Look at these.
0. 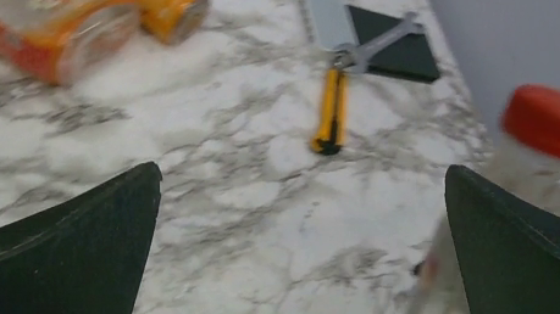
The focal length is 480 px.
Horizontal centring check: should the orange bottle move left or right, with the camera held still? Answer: Right.
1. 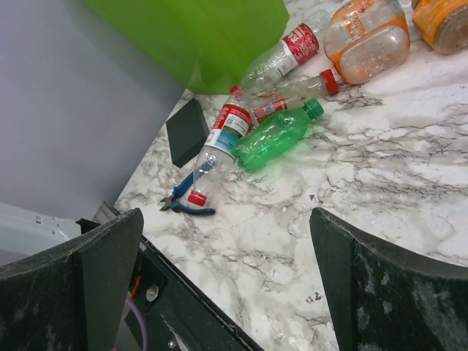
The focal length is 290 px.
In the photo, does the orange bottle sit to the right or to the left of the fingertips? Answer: Right.
